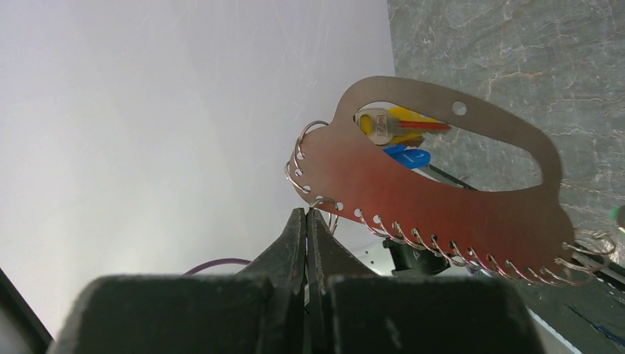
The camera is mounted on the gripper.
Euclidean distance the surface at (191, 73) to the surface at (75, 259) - 500 mm
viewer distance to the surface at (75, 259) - 714 mm
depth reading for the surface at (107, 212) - 695 mm
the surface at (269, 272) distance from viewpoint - 79 mm
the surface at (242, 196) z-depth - 749 mm
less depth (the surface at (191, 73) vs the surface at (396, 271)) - the surface at (396, 271)
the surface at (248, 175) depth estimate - 736 mm
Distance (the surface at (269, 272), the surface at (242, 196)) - 688 mm
